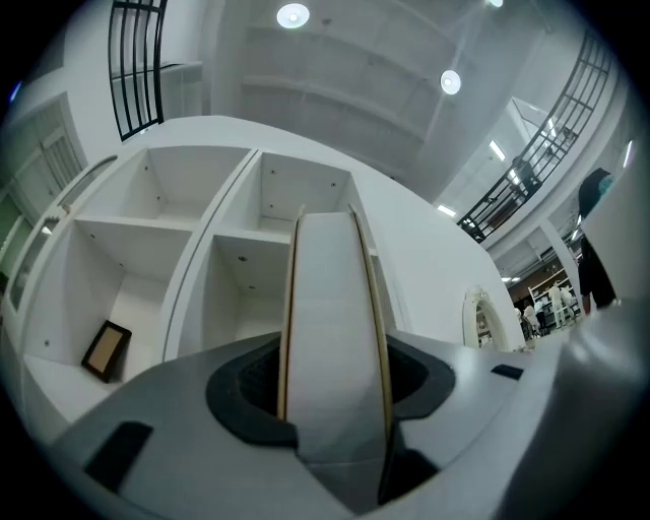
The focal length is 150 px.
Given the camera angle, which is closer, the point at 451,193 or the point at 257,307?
the point at 257,307

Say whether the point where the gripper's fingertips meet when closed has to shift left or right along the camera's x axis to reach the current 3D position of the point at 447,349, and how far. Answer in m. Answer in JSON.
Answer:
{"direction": "right", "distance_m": 0.054}

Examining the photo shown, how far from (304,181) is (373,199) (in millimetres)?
598

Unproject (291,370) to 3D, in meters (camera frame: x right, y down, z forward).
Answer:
(-0.018, 0.060, 0.070)

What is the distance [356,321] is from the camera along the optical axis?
0.083m

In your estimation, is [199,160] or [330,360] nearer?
[330,360]

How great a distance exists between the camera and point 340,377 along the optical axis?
0.068 metres

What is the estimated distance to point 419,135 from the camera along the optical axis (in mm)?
3443

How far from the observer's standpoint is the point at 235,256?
0.229 metres

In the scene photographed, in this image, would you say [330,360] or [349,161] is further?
[349,161]

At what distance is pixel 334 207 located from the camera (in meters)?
0.518

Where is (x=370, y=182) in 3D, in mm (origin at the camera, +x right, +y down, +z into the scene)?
(324, -563, 1058)

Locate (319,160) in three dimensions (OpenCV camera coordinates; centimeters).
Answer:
(-2.2, -28.0, 40.1)

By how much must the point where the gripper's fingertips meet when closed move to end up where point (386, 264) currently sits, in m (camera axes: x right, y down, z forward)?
(0.092, -0.041, 0.137)

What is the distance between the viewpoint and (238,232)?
198 mm

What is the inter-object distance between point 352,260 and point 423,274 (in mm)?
702

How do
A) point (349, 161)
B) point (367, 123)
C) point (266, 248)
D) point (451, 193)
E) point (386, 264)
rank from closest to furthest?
point (266, 248), point (386, 264), point (349, 161), point (367, 123), point (451, 193)

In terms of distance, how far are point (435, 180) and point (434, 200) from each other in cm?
67.0

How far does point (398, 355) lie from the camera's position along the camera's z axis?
0.073 metres

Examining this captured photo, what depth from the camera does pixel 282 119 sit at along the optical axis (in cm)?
304.8

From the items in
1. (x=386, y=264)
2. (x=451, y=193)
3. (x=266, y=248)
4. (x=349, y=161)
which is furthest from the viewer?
(x=451, y=193)

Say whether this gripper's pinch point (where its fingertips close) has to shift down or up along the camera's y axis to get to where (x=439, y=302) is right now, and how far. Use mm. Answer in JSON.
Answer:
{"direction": "down", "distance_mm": 148}

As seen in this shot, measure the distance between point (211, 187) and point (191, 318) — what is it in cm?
47.3

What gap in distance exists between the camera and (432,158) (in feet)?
12.274

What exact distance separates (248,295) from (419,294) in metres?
0.625

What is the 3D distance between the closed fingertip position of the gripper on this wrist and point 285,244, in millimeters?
144

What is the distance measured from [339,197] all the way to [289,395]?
49.8 cm
